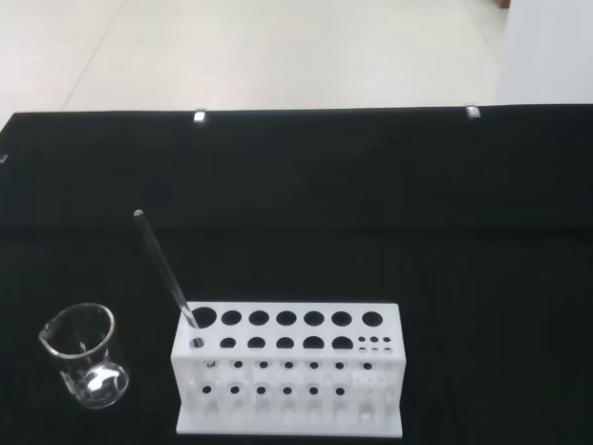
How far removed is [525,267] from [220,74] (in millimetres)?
2390

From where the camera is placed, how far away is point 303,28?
328.6 cm

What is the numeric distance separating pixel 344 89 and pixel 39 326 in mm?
2258

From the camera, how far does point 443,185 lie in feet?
2.998

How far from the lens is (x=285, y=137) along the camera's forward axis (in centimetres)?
102.1

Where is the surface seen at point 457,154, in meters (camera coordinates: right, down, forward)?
(0.270, -0.115, 0.979)

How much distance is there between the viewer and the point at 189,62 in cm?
302.0

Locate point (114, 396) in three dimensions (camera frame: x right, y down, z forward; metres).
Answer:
(-0.194, 0.186, 0.626)

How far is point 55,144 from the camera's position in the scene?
101.2cm

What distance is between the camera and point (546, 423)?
60.9cm

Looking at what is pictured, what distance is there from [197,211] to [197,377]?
1.059ft

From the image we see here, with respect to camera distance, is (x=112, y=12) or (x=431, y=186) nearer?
(x=431, y=186)

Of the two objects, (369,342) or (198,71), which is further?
(198,71)

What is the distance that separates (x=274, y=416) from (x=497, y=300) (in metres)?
0.319

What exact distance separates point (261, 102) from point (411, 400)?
7.309 feet

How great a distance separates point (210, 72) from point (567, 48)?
1922mm

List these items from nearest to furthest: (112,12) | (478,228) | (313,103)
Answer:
(478,228)
(313,103)
(112,12)

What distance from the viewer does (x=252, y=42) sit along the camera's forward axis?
3171 mm

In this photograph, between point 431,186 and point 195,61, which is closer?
point 431,186

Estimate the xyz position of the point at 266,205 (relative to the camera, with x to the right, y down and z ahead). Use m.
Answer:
(-0.045, -0.025, 0.881)

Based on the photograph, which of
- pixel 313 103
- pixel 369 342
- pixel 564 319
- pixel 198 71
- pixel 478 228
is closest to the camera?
pixel 369 342

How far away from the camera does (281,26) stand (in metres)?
3.304

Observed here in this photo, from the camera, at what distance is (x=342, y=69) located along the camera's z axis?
2911 millimetres
